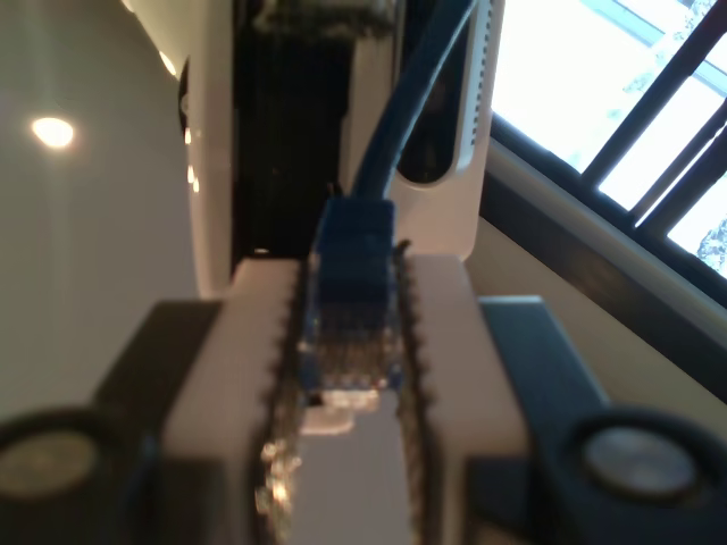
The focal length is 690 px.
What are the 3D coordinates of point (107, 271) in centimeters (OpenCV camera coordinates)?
(-66.8, -1.3, 183.2)

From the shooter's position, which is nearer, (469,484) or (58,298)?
(469,484)

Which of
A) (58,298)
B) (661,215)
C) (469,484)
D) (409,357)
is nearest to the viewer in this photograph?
(469,484)

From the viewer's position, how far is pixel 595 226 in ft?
7.159

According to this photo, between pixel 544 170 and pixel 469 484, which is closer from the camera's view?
pixel 469 484

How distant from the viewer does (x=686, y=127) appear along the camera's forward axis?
2.153m

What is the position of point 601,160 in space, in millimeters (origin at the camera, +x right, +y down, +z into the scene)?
(775, -375, 2242)

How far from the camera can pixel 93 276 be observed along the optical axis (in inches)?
71.44

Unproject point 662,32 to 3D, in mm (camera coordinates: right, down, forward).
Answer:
(947, -767, 2188)

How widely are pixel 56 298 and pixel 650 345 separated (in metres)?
1.717

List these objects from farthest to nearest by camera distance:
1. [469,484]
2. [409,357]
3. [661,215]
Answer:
1. [661,215]
2. [409,357]
3. [469,484]

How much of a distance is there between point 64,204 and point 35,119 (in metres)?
0.224

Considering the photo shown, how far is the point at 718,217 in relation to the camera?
7.094 ft

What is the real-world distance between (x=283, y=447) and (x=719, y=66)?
241.0cm

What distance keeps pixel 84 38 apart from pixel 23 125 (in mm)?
286

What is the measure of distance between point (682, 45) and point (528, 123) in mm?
505

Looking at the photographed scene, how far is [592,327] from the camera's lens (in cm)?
219.9

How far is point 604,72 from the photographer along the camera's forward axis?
225.8cm

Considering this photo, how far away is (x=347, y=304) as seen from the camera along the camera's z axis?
110 mm

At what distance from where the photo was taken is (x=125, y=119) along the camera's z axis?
73.37 inches

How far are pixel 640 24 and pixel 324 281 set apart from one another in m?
2.427

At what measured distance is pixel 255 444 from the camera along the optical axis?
0.079 meters

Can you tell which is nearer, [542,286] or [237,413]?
[237,413]
